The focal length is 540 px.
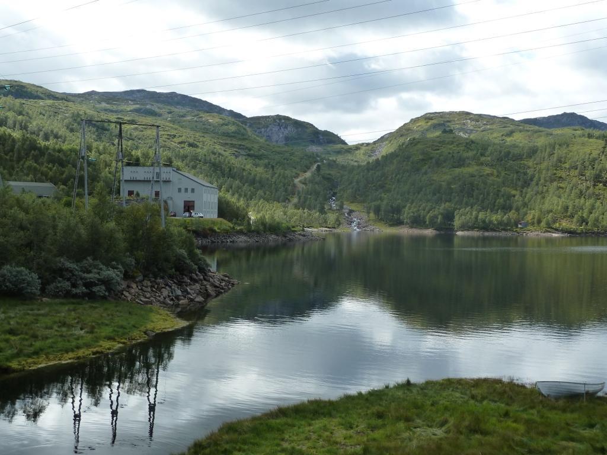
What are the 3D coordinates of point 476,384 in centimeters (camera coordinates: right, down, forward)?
(865, 785, 2712)

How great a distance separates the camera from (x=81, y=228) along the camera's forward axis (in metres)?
45.6

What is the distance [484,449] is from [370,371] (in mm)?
14174

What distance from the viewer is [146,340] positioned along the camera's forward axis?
36531 mm

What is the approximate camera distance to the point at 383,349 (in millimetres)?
37531

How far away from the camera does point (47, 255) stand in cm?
4253

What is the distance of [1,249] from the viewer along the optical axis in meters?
39.7

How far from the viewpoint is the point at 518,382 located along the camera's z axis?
28.8 metres

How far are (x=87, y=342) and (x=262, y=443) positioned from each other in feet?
61.2

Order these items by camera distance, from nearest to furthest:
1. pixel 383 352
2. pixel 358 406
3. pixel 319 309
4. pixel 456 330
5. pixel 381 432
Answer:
pixel 381 432, pixel 358 406, pixel 383 352, pixel 456 330, pixel 319 309

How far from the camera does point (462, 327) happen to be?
45938 mm

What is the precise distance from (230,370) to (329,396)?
22.4 feet

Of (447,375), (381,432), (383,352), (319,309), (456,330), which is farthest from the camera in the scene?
(319,309)

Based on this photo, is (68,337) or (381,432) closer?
(381,432)

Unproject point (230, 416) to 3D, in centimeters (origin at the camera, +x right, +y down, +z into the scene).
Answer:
(-314, 813, 2334)

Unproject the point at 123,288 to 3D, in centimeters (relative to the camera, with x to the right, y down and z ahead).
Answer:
(-1553, 530, 4694)

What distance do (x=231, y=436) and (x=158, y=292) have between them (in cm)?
3357

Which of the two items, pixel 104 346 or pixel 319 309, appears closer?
pixel 104 346

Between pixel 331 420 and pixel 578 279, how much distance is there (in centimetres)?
6961

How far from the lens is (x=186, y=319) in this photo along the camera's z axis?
45281mm

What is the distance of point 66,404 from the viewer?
2395cm

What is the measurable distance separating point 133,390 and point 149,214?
101ft
